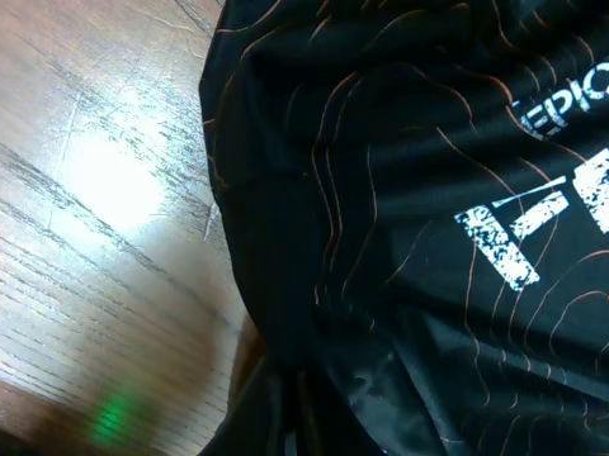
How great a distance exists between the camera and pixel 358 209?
0.15m

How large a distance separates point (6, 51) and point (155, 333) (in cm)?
11.1

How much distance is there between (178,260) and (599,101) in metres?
0.16

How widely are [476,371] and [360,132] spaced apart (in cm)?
12.1

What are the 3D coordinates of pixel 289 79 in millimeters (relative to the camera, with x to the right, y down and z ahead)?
(-5, -47, 129)

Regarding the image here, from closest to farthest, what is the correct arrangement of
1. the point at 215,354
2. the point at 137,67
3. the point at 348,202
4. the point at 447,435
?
the point at 137,67 < the point at 348,202 < the point at 215,354 < the point at 447,435

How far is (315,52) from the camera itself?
0.12 metres

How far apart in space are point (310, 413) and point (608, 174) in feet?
0.48

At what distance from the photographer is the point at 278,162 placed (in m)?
0.13

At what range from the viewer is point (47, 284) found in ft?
0.50

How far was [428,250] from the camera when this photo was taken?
0.526 feet

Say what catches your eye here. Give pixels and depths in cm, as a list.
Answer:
- black fabric (452,190): 14.5 cm

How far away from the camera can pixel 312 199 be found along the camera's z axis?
14.1 centimetres

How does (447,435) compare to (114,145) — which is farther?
(447,435)

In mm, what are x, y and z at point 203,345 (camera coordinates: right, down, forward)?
(-43, 49, 172)

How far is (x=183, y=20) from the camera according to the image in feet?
0.39

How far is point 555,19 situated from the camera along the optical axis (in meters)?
0.13

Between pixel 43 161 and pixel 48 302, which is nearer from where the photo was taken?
pixel 43 161
